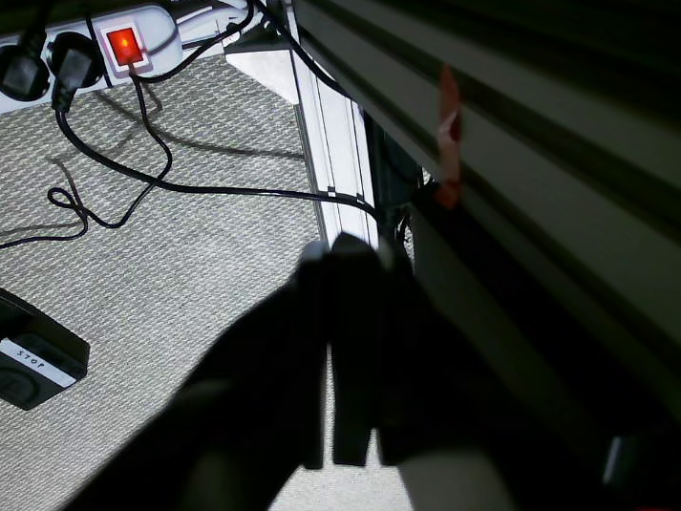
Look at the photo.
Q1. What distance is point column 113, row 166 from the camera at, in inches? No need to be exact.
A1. Looks like 21 in.

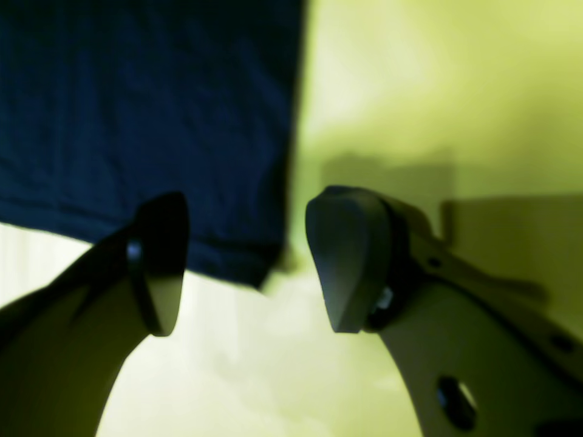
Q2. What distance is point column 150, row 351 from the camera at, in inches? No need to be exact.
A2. Looks like 7 in.

